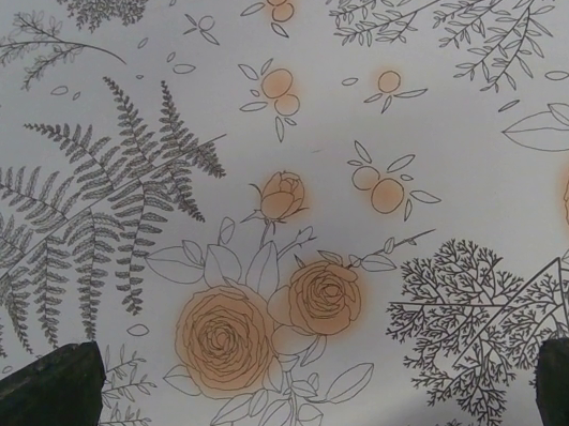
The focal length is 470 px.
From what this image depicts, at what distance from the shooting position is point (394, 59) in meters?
0.17

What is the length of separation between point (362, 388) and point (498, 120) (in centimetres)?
10.4

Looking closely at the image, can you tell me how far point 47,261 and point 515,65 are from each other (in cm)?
19.7

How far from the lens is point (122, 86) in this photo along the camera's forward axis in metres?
0.20

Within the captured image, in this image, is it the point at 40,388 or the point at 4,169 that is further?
the point at 4,169

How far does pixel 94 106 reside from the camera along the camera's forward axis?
0.20m

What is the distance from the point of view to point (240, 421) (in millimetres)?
170

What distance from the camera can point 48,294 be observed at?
19.6 cm

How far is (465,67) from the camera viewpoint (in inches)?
6.30

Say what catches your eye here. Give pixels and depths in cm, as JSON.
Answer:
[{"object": "floral-patterned table", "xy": [452, 157], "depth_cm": 15.9}]

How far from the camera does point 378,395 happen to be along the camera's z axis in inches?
6.22

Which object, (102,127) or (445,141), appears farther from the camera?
(102,127)

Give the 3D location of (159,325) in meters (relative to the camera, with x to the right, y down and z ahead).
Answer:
(-0.048, 0.043, 0.182)

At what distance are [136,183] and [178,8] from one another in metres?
0.07

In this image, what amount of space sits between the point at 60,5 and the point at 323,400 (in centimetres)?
20.1

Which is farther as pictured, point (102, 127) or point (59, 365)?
point (102, 127)

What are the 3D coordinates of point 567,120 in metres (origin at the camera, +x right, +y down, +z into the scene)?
(0.095, -0.031, 0.150)

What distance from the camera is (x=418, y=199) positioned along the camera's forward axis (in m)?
0.16
